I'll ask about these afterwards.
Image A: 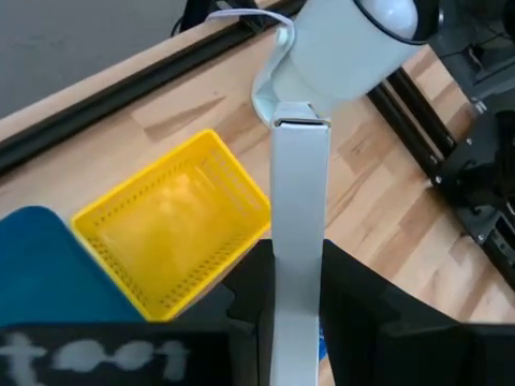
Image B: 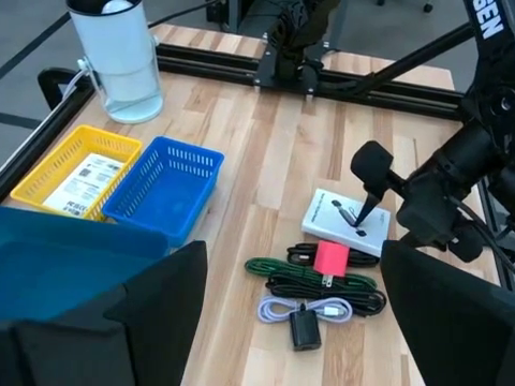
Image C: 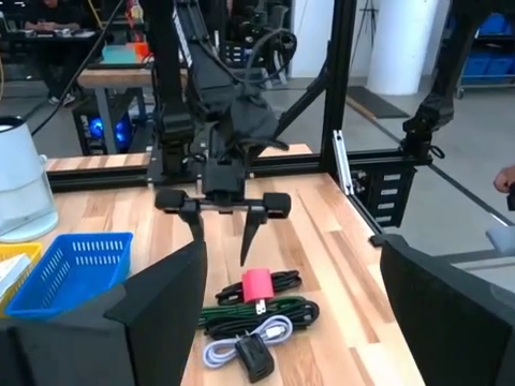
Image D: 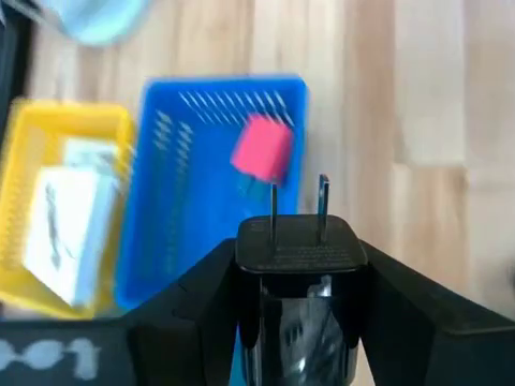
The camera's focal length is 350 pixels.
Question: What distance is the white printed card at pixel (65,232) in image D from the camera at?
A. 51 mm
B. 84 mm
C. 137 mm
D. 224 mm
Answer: D

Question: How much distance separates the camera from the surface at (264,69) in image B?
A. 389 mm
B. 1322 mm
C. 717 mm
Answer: C

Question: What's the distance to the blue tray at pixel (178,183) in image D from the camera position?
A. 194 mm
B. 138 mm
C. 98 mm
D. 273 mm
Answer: D

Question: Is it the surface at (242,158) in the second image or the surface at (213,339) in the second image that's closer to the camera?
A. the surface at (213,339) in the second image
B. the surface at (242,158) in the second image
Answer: A

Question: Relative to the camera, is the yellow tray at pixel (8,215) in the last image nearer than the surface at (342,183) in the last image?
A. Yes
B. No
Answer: B

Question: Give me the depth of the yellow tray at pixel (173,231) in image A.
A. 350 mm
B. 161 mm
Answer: A

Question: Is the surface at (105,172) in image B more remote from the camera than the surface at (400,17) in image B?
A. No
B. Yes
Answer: A

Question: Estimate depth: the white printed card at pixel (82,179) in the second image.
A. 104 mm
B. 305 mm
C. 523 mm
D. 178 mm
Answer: C

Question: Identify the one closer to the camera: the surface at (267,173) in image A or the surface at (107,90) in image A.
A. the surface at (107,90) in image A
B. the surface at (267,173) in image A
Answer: A

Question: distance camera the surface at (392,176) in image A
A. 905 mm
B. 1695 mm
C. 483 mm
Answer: C

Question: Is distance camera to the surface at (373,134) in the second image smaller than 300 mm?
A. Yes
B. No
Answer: B

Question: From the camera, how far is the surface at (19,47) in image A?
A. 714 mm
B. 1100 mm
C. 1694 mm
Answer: B

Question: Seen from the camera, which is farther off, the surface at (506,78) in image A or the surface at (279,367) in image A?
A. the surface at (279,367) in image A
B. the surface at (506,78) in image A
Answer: B

